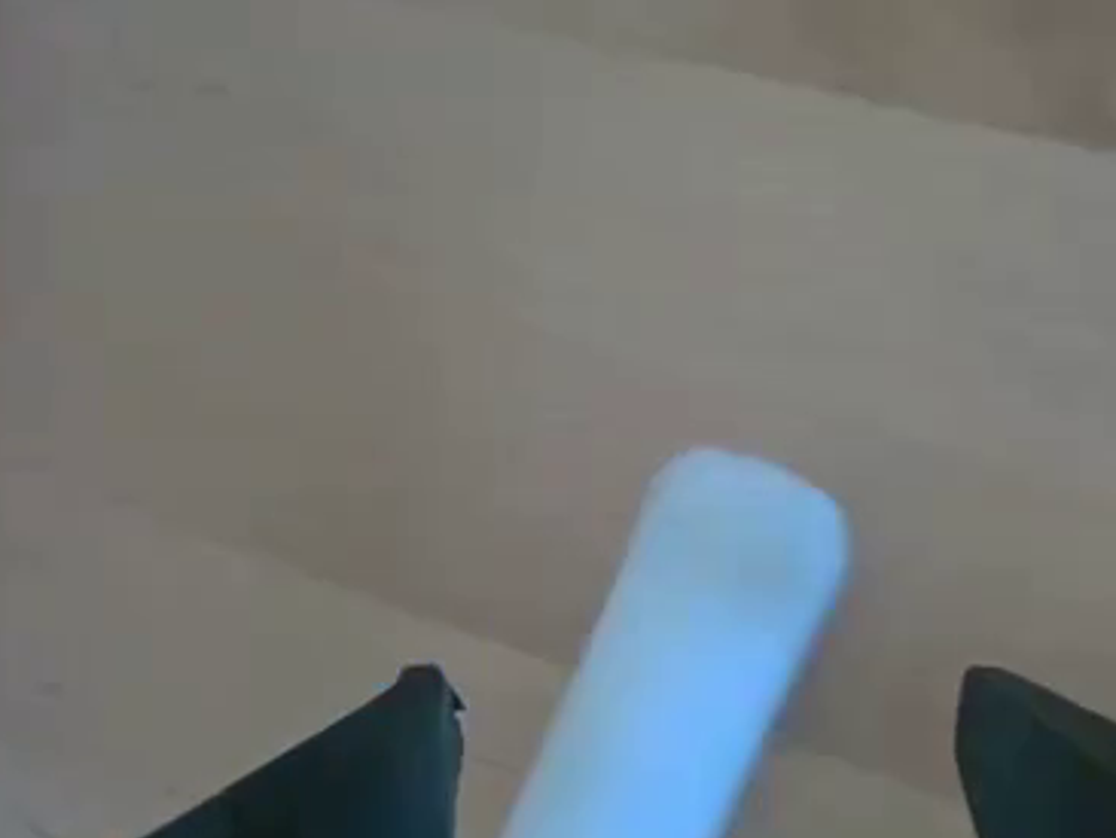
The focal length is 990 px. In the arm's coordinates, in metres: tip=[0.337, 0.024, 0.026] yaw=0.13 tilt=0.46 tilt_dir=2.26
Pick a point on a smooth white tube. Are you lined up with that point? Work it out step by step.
Smooth white tube: at (657, 748)
Going straight down, the gripper lands at: (756, 689)
Offset right in the image ≈ -0.012 m
Offset up in the image ≈ -0.007 m
Image right, in the arm's axes = (cos(yaw), sin(yaw)) = (cos(0.13), sin(0.13)) = (0.992, 0.130)
Image up, in the arm's axes = (-sin(yaw), cos(yaw)) = (-0.130, 0.992)
Move = offset right × image right + offset up × image up = -0.012 × (0.992, 0.130) + (-0.007) × (-0.130, 0.992) = (-0.011, -0.009) m
New position = tip + move = (0.337, 0.024) + (-0.011, -0.009) = (0.326, 0.015) m
Length of the move = √((-0.011)² + (-0.009)²) = 0.014 m
Lined up (within 0.02 m)? 0.014 < 0.02, so yes
